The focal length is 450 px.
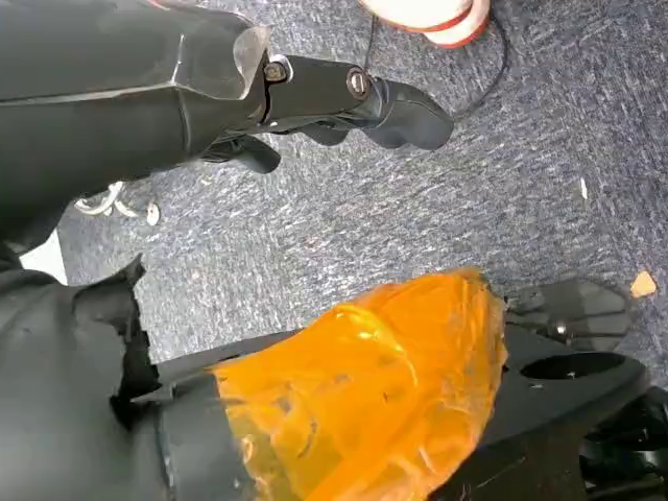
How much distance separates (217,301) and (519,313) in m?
0.558

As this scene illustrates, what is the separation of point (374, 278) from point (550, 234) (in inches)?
9.87

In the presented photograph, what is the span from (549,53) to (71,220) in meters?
1.149

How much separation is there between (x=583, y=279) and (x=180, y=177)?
0.750 m

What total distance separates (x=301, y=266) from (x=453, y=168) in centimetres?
29.8

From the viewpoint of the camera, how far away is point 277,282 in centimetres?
78.4

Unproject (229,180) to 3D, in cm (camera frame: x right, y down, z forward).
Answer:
(-19.6, -13.1, 83.7)

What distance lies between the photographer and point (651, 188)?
47.6 centimetres

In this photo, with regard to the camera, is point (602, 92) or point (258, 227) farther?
point (258, 227)

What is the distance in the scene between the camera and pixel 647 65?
0.472m

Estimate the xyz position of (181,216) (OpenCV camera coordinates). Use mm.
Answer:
(-314, -70, 920)

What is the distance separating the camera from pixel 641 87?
0.476 metres

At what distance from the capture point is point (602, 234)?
0.505 metres

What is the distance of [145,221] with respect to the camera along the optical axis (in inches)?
38.76

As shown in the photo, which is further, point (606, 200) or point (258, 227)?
point (258, 227)

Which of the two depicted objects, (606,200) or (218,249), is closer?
(606,200)

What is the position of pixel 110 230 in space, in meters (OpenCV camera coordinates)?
(-0.533, -0.048, 1.062)

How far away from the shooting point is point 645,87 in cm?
47.5

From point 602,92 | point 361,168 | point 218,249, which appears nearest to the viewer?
point 602,92

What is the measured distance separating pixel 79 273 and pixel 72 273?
0.129 ft

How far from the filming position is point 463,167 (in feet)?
1.938

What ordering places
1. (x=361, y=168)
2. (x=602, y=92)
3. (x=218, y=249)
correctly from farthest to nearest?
(x=218, y=249) > (x=361, y=168) > (x=602, y=92)

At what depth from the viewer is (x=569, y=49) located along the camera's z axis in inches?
20.22
